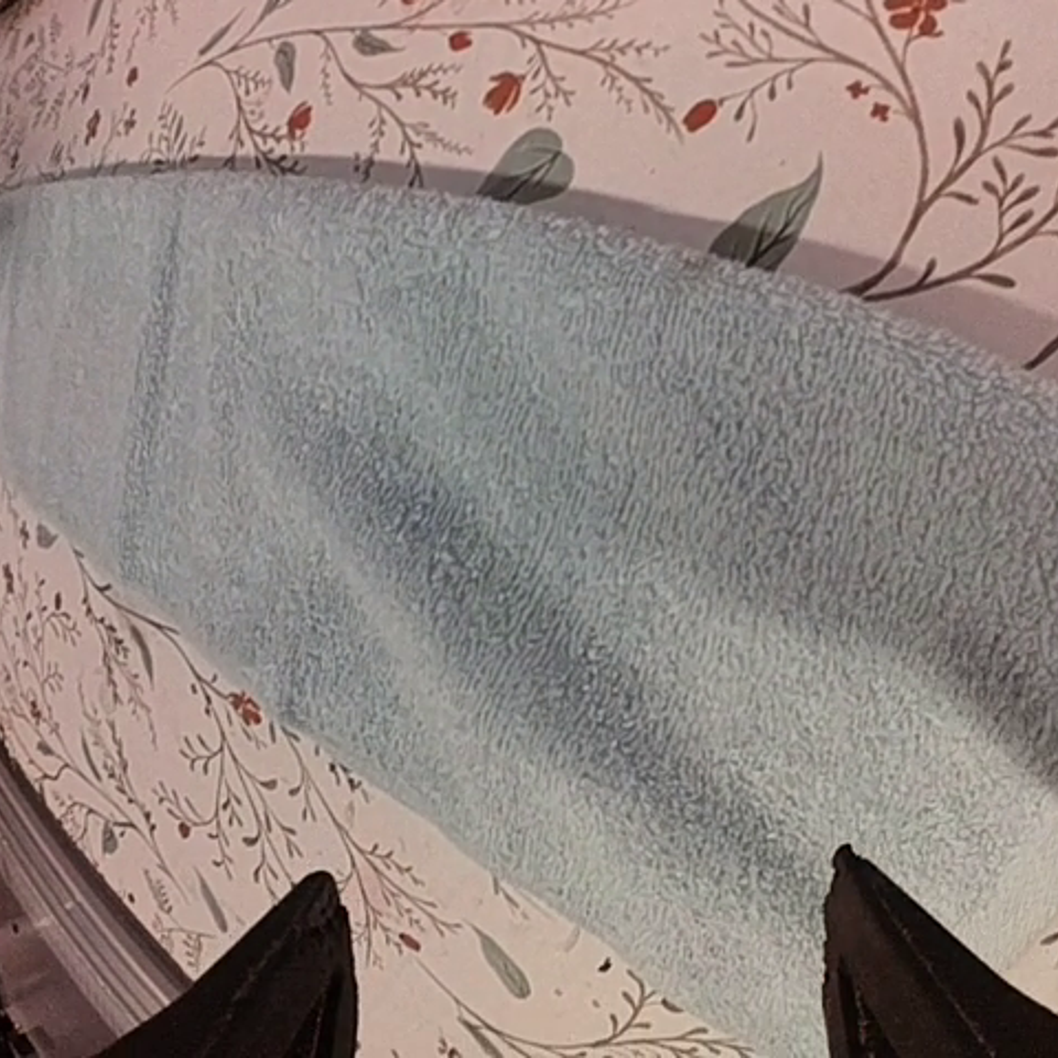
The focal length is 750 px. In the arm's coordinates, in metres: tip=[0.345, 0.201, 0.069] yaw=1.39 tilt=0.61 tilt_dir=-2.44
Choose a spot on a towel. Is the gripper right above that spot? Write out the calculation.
Towel: pixel (666, 563)
Spot straight below the gripper: (724, 765)
Offset right in the picture ≈ -0.012 m
Offset up in the picture ≈ 0.040 m
Picture right, in the arm's axes = (cos(yaw), sin(yaw)) = (cos(1.39), sin(1.39)) = (0.180, 0.984)
Picture up, in the arm's axes = (-sin(yaw), cos(yaw)) = (-0.984, 0.180)
Move = offset right × picture right + offset up × picture up = -0.012 × (0.180, 0.984) + 0.040 × (-0.984, 0.180) = (-0.042, -0.005) m
Goal = tip + move = (0.345, 0.201) + (-0.042, -0.005) = (0.303, 0.196) m
Length of the move = √((-0.042)² + (-0.005)²) = 0.042 m
Lined up (within 0.02 m)? 0.042 ≥ 0.02, so no
